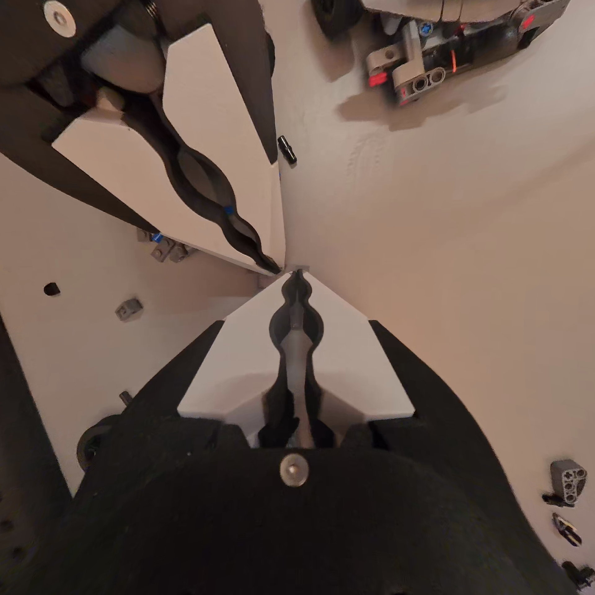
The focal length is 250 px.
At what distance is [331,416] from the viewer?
71 millimetres

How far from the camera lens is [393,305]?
0.530 feet

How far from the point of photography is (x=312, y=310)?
0.103 meters

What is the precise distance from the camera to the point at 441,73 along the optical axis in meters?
0.129

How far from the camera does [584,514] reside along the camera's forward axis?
0.550 feet

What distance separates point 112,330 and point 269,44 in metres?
0.200

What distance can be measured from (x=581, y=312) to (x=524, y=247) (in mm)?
54

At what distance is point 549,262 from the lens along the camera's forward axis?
0.503ft

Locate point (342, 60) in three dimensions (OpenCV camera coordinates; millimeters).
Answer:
(27, -141, 148)

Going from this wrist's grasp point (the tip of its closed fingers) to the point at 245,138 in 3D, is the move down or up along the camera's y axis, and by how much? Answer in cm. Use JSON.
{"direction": "up", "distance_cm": 4.2}

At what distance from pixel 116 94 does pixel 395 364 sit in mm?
138

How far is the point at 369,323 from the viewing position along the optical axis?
0.308 feet

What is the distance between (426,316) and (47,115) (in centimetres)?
19.2

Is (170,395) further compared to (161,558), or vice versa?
(170,395)

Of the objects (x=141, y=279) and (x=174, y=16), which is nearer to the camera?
(x=174, y=16)

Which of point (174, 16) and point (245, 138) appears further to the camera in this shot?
point (245, 138)

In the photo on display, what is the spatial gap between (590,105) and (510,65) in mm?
51

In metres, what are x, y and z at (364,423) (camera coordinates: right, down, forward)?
(0.017, 0.032, 0.063)

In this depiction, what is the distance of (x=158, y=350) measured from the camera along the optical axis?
173 mm

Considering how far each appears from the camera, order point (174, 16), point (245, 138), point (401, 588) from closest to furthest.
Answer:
point (401, 588) → point (174, 16) → point (245, 138)

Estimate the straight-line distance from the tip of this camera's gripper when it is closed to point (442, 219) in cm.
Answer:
9.5

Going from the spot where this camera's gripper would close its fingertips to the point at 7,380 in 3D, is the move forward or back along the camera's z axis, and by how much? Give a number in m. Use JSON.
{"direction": "forward", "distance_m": 0.019}

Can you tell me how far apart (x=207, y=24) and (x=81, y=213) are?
155 millimetres

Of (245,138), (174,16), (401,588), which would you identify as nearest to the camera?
(401,588)

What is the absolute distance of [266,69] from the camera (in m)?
0.077

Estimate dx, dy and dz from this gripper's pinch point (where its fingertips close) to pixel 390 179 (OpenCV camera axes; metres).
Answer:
(0.057, -0.058, 0.001)

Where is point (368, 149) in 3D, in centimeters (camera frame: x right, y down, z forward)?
(4.4, -9.1, 15.3)
